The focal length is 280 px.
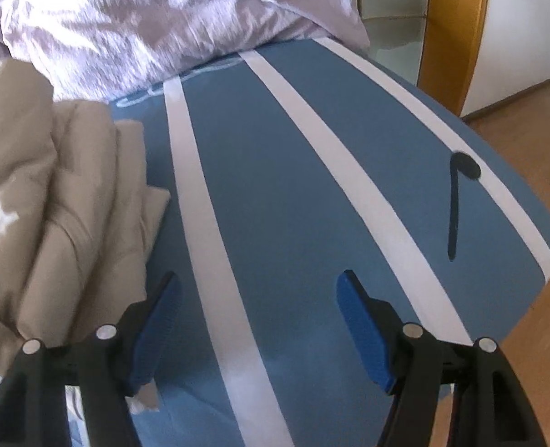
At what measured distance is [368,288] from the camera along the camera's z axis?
0.552ft

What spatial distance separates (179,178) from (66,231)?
5.48 inches

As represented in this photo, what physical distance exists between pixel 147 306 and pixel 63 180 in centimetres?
9.8

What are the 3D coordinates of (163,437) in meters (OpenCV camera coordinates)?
(-0.068, 0.137, 0.128)

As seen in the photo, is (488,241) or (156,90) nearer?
(488,241)

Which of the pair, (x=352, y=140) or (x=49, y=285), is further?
(x=352, y=140)

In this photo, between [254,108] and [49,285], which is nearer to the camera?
[49,285]

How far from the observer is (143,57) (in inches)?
12.45

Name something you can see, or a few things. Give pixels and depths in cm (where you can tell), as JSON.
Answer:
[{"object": "sheet", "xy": [459, 201], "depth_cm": 19.0}, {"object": "jacket", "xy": [33, 201]}]

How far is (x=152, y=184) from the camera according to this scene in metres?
0.240

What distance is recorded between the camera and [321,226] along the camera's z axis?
0.648 ft

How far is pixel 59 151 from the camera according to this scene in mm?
130

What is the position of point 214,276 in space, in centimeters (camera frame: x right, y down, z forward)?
(-4.1, 3.6, 18.7)

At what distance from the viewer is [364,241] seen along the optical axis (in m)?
0.186

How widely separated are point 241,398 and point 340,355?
0.064 metres

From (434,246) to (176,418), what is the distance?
0.207 meters

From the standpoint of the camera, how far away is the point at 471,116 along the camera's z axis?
106.9 centimetres

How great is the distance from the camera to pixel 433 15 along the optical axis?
31.43 inches
